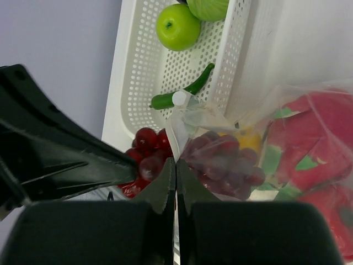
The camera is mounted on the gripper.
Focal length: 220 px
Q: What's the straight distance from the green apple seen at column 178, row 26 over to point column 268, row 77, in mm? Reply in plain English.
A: Going straight from the green apple seen at column 178, row 26 to point column 268, row 77 covers 176 mm.
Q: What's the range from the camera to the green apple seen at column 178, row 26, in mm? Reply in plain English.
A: In this image, the depth of the green apple seen at column 178, row 26 is roughly 371 mm.
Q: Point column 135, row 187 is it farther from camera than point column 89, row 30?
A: no
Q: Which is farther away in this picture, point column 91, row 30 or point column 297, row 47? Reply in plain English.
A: Comparing how far point column 91, row 30 and point column 297, row 47 are from the camera, the farther is point column 91, row 30.
